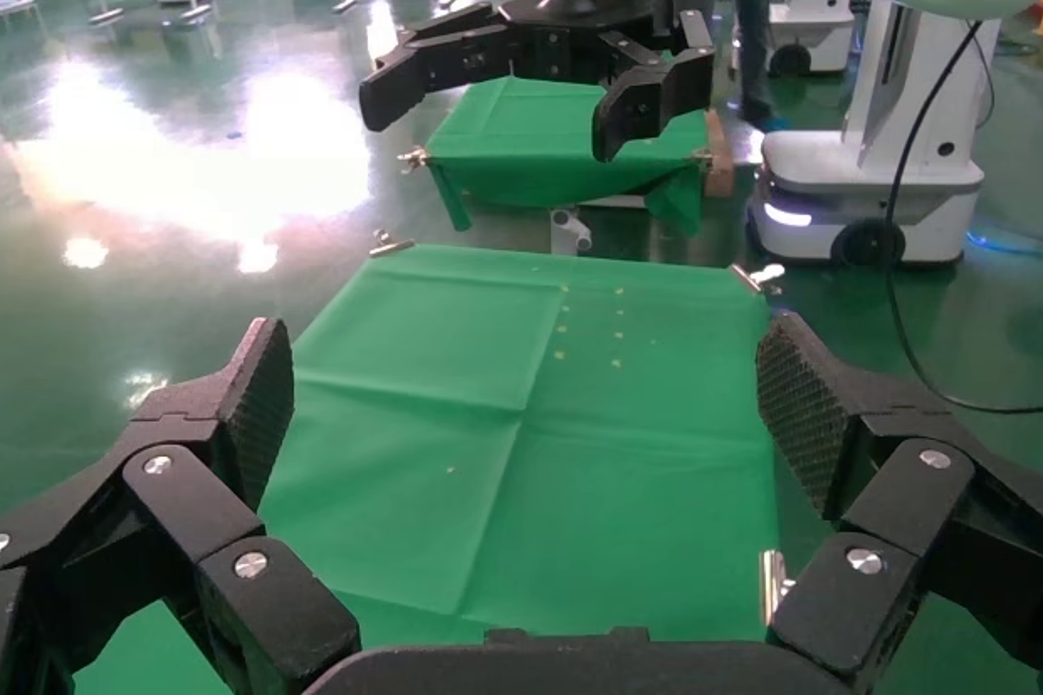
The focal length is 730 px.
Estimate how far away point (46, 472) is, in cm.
158.0
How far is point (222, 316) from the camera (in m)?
2.056
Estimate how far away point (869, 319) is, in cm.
180.0
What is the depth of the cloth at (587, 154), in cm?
138.0
